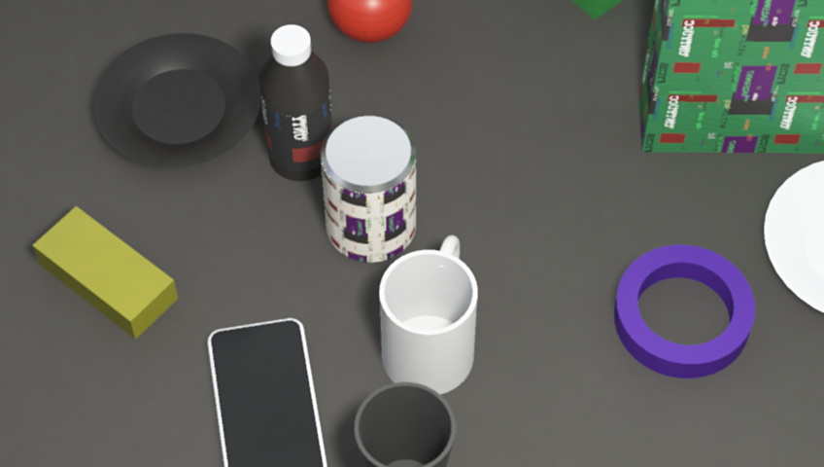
Seen from the camera, the can at 369,188 lies at a depth of 1.39 meters.
The Euclidean distance from the mug at 429,305 to the can at 369,188 measures 0.11 meters.
The straight-line distance between the bottle at 295,105 and the surface at 806,91 is 0.41 meters.
As far as I can tell, the bottle at 295,105 is 1.43 meters from the camera.
Seen from the camera, the mug at 429,305 lies at a depth of 1.44 meters.
